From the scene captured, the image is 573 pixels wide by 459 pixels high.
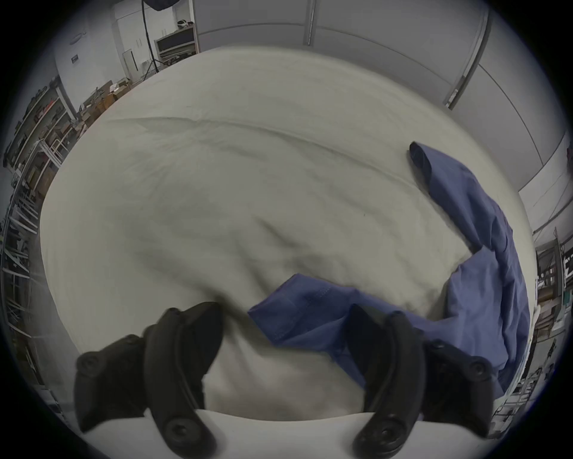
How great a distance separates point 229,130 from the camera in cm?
14.6

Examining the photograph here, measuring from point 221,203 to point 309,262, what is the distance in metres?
0.083

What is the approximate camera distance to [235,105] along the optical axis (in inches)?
6.37

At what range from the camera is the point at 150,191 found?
130mm

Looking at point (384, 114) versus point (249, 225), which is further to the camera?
point (384, 114)

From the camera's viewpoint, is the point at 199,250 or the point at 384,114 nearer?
the point at 199,250

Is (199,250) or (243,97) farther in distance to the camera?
(243,97)

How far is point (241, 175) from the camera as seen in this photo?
0.138 m

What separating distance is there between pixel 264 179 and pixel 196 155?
0.077 metres

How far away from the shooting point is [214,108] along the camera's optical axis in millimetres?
159

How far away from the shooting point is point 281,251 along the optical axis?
0.123 metres

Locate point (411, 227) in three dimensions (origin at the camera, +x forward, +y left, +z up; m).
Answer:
(0.136, -0.121, 0.002)

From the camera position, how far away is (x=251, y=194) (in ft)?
0.435

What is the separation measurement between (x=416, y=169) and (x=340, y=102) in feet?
0.433

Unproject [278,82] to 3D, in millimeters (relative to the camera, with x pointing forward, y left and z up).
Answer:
(191, 12, 223)

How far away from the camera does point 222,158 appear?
14.3 cm

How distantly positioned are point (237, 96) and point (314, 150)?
0.443 ft

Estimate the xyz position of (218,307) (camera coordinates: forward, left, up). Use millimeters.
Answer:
(108, 49, -55)

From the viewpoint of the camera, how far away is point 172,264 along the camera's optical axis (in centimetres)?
11.5

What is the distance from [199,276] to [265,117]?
0.543 ft

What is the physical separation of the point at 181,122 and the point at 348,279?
24.4cm
